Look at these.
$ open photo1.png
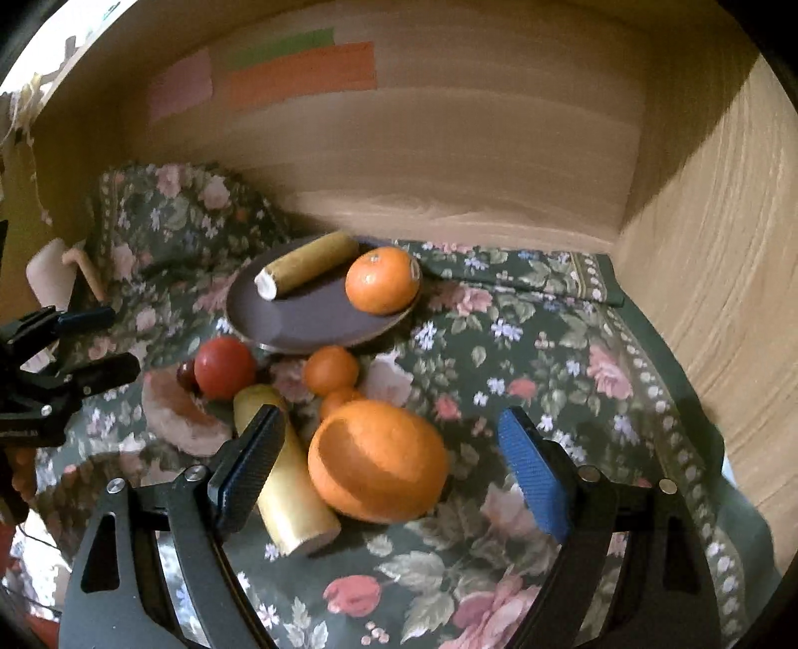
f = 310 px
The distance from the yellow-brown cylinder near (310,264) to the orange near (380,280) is 9.2 centimetres.
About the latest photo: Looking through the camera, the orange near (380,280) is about 23.5 centimetres away.
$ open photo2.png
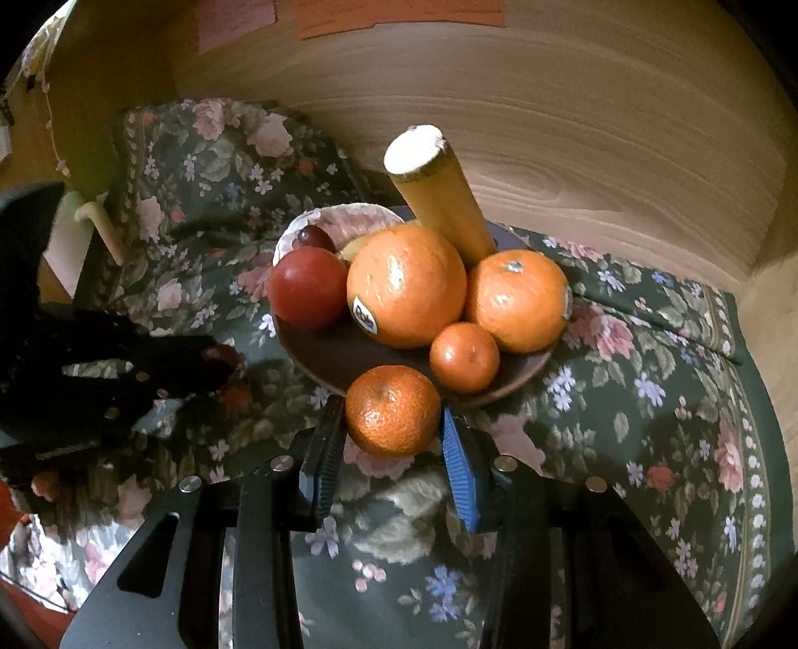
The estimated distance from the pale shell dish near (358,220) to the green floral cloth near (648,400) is 24.6 centimetres.
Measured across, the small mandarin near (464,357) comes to 3.4 centimetres.
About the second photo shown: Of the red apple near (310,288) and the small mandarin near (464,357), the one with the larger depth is the red apple.
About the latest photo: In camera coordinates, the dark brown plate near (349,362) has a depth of 16.9 centimetres.
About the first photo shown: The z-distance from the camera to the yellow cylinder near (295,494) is 13.1 centimetres.
